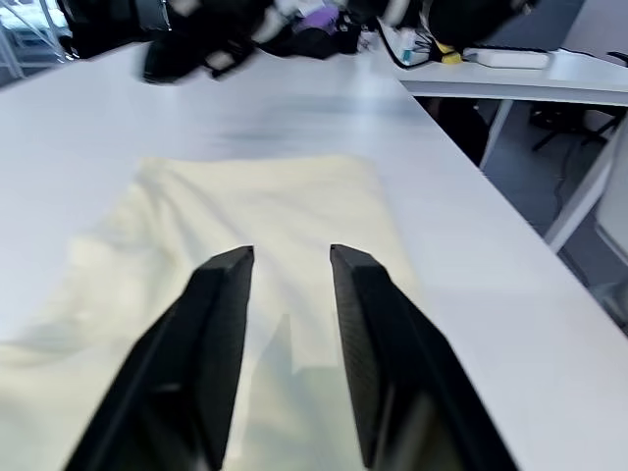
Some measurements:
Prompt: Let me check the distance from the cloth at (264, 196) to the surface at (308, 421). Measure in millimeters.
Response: about 201 mm

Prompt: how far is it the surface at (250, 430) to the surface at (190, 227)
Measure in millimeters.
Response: about 168 mm

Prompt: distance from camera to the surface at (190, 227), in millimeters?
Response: about 246 mm

